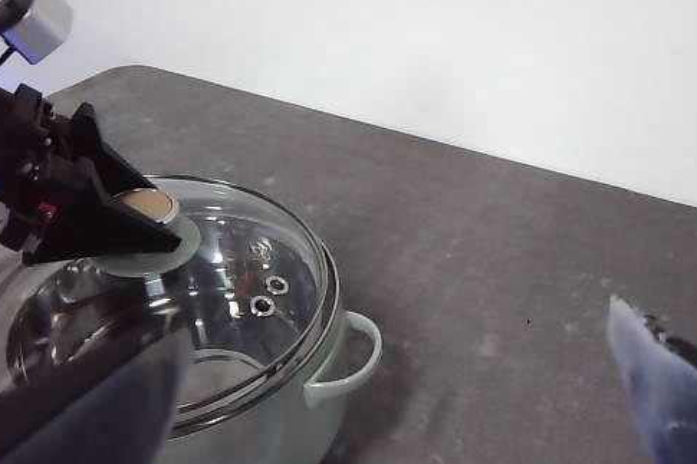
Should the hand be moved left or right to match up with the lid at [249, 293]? left
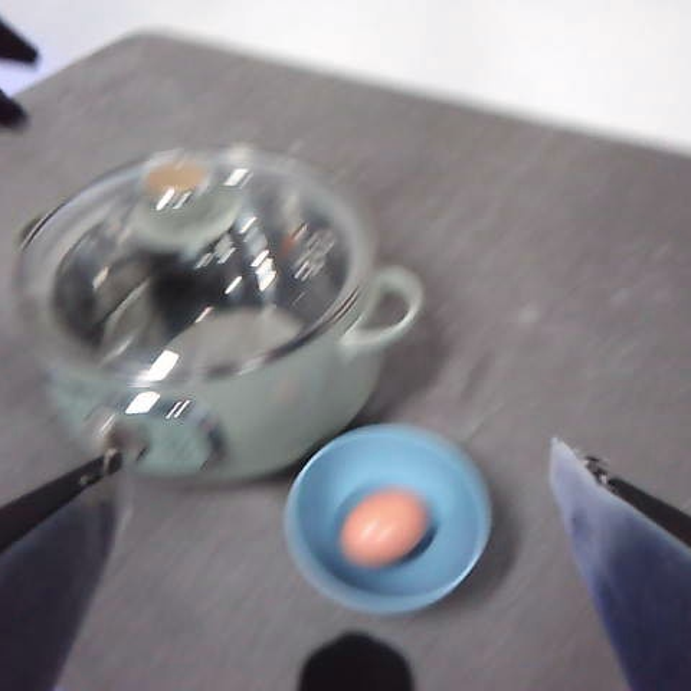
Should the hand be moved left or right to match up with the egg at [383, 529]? right
